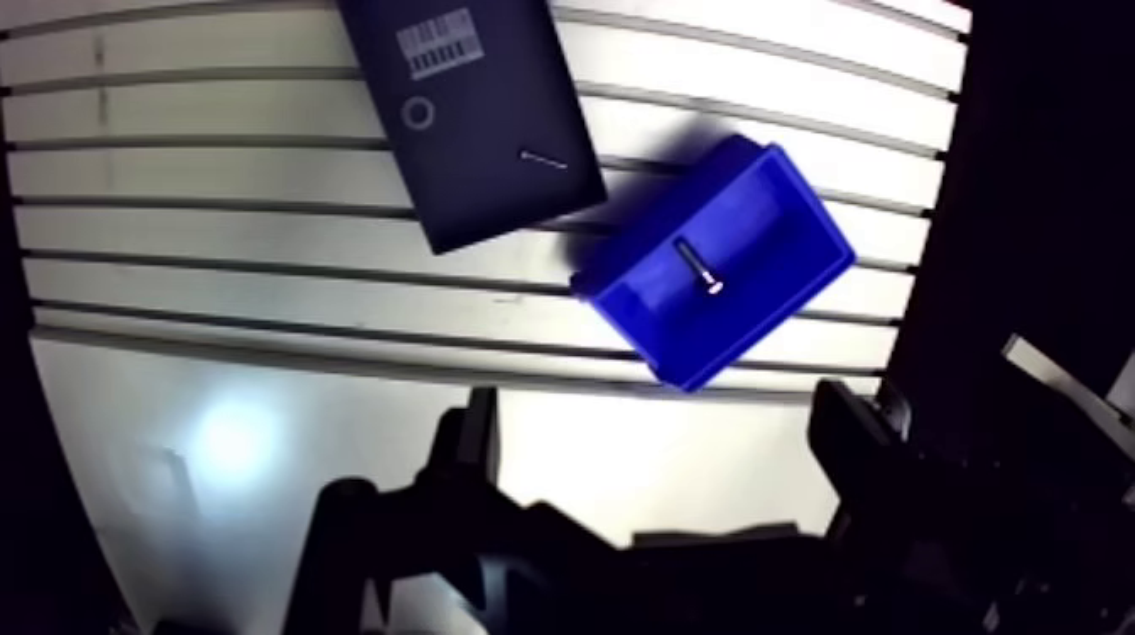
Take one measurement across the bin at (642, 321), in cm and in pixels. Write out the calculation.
Real span ≈ 12.3 cm
Opposite edges: (657, 193), (772, 330)
Span in pixels = sqrt((772 - 657)^2 + (330 - 193)^2) = 179 px
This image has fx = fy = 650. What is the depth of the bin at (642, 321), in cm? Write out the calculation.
Distance from the camera = focal length * real span / span in pixels = 650 * 12.3 / 179 = 44.7 cm
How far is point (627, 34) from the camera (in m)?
0.401
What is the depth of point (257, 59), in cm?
39.9
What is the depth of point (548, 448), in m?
0.534
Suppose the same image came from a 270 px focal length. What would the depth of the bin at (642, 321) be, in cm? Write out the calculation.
Distance from the camera = focal length * real span / span in pixels = 270 * 12.3 / 179 = 18.6 cm
